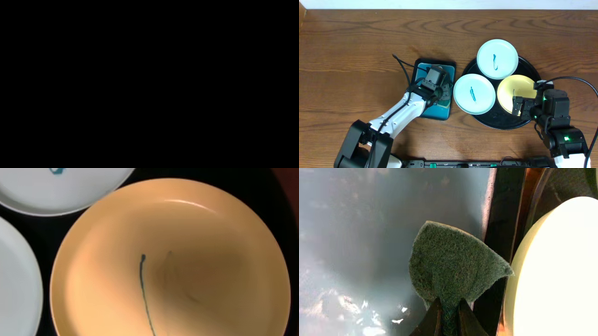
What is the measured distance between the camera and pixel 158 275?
0.823 ft

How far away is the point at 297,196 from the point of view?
275mm

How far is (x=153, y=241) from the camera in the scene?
25.9 cm

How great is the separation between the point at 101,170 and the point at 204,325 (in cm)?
16.5

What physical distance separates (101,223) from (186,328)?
11.3cm

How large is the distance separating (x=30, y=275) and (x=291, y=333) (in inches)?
8.48

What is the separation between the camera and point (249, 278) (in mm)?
246

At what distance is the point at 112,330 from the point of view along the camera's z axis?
9.28 inches

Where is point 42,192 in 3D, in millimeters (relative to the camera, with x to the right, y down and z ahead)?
(-101, -57, 276)

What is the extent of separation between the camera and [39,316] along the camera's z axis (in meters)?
0.228

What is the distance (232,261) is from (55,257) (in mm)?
154

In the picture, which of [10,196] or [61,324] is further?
[10,196]

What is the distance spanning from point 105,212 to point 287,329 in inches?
6.84

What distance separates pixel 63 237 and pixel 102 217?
4.4 cm

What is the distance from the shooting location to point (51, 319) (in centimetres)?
24.6

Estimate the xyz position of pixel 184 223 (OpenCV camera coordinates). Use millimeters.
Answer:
(29, -24, 263)

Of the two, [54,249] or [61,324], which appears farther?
[54,249]

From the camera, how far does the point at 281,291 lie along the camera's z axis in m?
0.231

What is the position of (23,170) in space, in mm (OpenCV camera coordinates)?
(-121, -78, 279)

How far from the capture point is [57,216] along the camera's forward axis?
276mm
